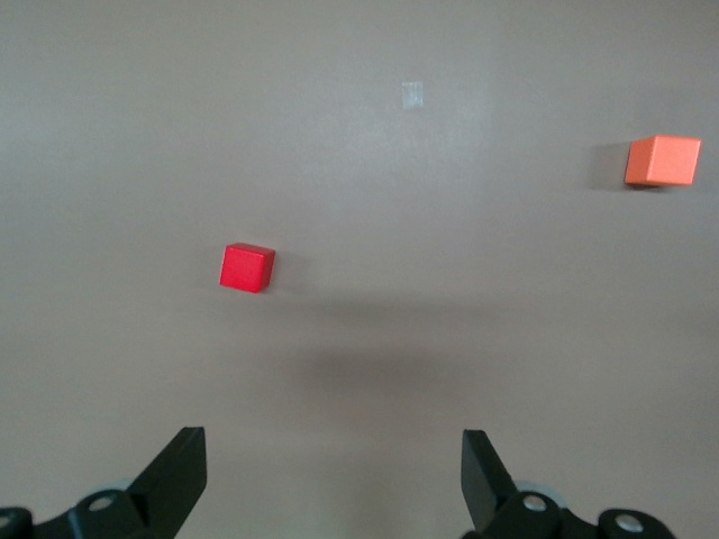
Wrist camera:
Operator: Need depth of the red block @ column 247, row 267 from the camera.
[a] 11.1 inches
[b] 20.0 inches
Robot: [b]
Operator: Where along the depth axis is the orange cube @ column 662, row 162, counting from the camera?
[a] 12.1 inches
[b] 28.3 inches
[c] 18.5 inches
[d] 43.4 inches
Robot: [c]
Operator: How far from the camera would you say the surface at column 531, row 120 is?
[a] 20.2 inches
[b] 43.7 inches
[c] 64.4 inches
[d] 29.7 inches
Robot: [a]
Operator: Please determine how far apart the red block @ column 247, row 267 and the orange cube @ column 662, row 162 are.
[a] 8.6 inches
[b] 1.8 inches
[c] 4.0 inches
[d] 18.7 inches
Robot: [d]
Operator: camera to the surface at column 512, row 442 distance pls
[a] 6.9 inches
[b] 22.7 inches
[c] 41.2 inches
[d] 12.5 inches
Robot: [b]
